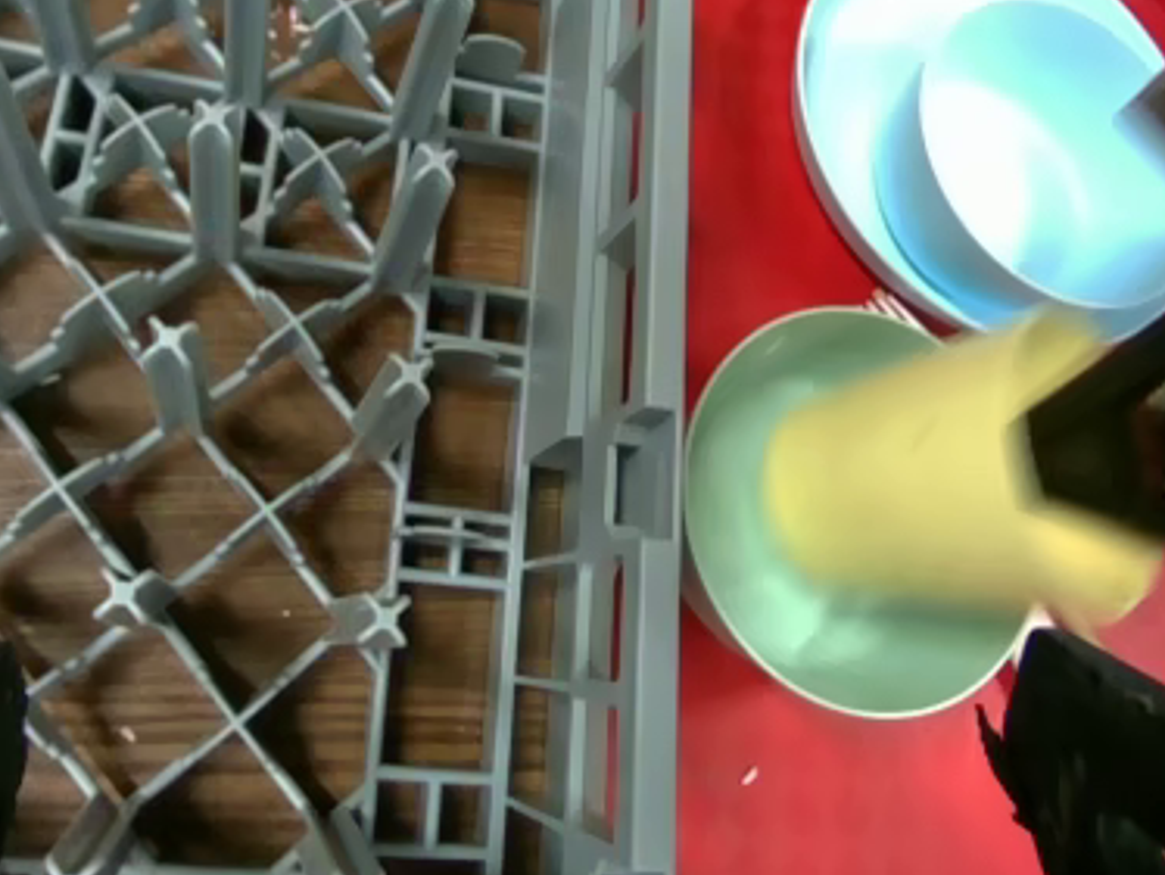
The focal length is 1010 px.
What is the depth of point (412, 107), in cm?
31.3
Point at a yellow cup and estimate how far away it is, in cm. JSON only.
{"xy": [911, 512], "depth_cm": 28.2}
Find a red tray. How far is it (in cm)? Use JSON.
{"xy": [830, 795], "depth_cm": 31.3}
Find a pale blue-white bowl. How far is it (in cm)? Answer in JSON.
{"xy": [1045, 194], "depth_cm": 40.3}
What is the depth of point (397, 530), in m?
0.29
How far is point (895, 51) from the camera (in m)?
0.40
